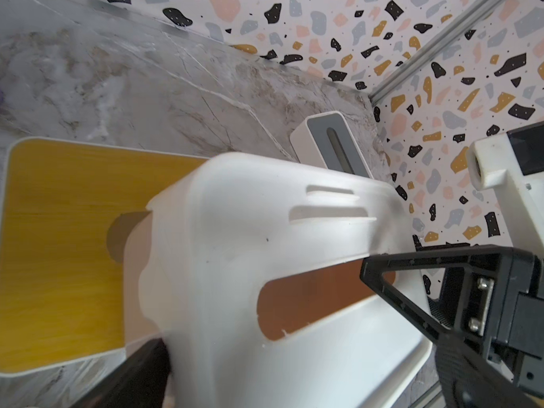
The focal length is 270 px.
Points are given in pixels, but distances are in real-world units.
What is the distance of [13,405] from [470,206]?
788 mm

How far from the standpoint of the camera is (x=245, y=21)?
525 millimetres

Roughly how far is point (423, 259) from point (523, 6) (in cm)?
66.0

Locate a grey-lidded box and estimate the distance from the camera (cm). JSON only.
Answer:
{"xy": [336, 146], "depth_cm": 52.4}

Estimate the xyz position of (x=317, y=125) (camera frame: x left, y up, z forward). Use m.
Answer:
(-0.091, 0.143, 0.514)

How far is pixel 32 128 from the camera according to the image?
35.5 cm

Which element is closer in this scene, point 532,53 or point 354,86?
point 532,53

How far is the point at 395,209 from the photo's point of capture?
0.642 feet

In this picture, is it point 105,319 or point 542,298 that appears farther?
point 105,319

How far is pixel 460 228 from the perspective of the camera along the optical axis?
60.1 cm

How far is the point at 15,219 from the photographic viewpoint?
0.559 feet

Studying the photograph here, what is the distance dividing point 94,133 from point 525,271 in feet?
1.51

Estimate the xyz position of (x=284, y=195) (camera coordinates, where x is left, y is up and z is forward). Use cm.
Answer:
(-0.7, 0.4, 12.7)

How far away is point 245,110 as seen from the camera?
0.52m

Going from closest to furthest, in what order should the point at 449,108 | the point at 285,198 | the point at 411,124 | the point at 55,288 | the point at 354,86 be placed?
the point at 285,198, the point at 55,288, the point at 449,108, the point at 411,124, the point at 354,86

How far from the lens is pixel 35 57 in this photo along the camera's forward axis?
379 mm

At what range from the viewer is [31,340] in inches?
6.23

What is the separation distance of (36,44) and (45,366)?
396mm
